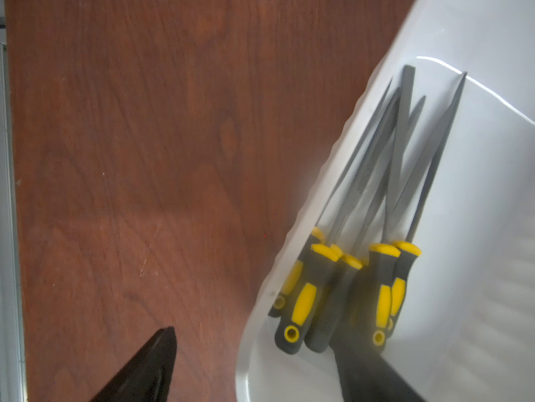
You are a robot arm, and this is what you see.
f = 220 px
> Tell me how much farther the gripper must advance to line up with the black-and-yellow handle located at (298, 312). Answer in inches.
1.3 inches.
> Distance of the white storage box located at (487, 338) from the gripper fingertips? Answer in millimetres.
182 millimetres.
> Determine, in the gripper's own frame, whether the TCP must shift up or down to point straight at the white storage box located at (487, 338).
Down.
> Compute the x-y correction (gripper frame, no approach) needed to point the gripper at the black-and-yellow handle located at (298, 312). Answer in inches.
1.0 inches to the right, 1.3 inches down.
